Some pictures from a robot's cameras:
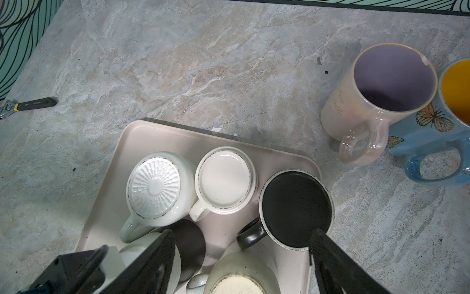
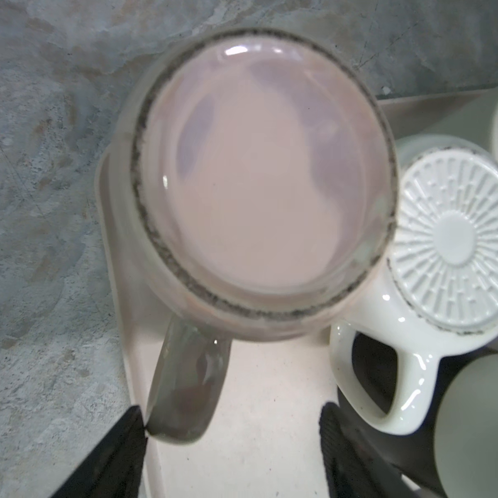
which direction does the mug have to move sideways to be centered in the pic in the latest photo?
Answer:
left
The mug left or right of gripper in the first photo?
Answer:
right
